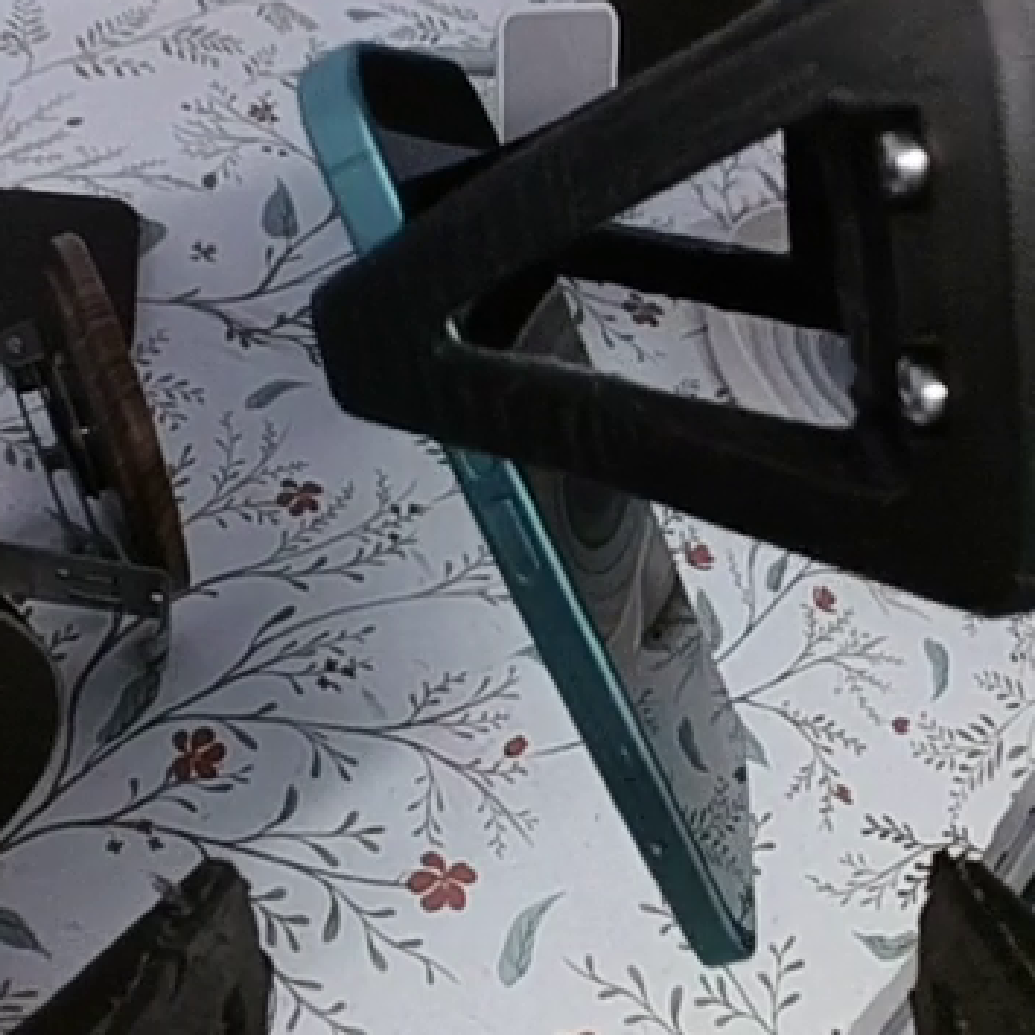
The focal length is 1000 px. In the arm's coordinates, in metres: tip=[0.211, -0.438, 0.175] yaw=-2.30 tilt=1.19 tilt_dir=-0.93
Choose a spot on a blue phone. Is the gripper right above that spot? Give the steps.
Blue phone: pixel (395, 120)
Where the gripper would land: (286, 1011)
Offset right in the image ~ -0.039 m (measured parallel to the ground, though from here the point appears right of the landing spot)
Offset up in the image ~ 0.078 m
Image right, in the arm's axes = (cos(yaw), sin(yaw)) = (cos(-2.30), sin(-2.30)) = (-0.666, -0.746)
Image up, in the arm's axes = (-sin(yaw), cos(yaw)) = (0.746, -0.666)
Move = offset right * image right + offset up * image up = -0.039 * (-0.666, -0.746) + 0.078 * (0.746, -0.666) = (0.084, -0.023) m
Goal = tip + move = (0.211, -0.438) + (0.084, -0.023) = (0.295, -0.461) m
Distance to move = sqrt(0.084**2 + (-0.023)**2) = 0.087 m
Lined up (within 0.02 m)? 0.087 >= 0.02, so no
